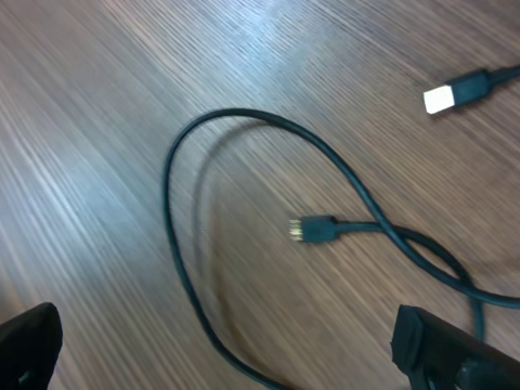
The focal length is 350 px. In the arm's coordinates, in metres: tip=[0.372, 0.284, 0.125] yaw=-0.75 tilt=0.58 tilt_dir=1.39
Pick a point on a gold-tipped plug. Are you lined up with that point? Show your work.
Gold-tipped plug: pixel (295, 223)
Where the gripper would land: (305, 260)
Gap right in the picture ≈ -0.006 m
Gap up in the picture ≈ 0.023 m
Picture right, in the arm's axes = (cos(yaw), sin(yaw)) = (cos(-0.75), sin(-0.75)) = (0.732, -0.682)
Picture up, in the arm's axes = (-sin(yaw), cos(yaw)) = (0.682, 0.732)
Move = gap right · picture right + gap up · picture up = -0.006 · (0.732, -0.682) + 0.023 · (0.682, 0.732) = (0.011, 0.021) m
Target = tip + move = (0.372, 0.284) + (0.011, 0.021) = (0.383, 0.305) m
Length of the move = √(0.011² + 0.021²) = 0.024 m
Lined up (within 0.02 m)? 0.024 ≥ 0.02, so no
